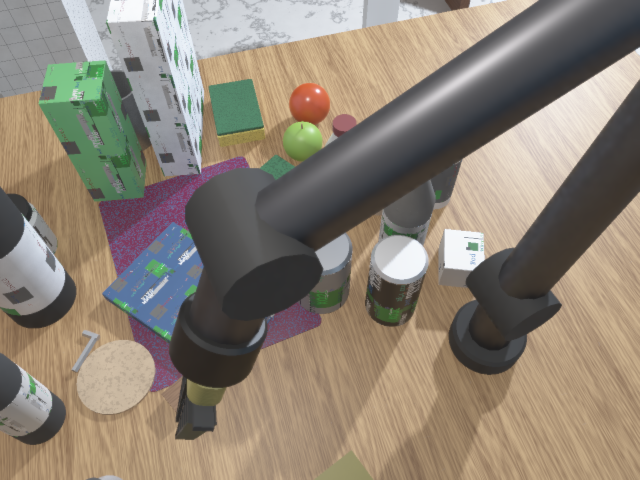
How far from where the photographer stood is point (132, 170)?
0.791 meters

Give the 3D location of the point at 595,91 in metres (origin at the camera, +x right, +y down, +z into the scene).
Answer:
(0.473, -0.255, 0.958)

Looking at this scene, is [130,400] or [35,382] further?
[130,400]

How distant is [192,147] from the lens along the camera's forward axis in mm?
813

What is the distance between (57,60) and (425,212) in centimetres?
147.6

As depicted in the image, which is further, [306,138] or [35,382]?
[306,138]

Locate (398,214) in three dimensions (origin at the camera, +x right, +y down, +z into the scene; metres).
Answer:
(0.092, -0.030, 0.651)

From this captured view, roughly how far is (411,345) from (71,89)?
528mm

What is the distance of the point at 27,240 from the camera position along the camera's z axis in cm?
62.8

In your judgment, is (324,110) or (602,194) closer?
(602,194)

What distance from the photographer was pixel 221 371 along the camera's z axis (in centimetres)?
39.3

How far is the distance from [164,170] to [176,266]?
0.176m

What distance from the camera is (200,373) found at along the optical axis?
394mm

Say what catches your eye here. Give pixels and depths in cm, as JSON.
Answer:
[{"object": "coaster", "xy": [116, 377], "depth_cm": 68.2}, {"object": "box", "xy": [94, 129], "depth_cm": 71.5}]

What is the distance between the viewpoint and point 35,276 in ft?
2.150

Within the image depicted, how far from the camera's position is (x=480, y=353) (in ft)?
2.178

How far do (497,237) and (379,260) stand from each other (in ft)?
0.812

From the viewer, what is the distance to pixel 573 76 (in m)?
0.299
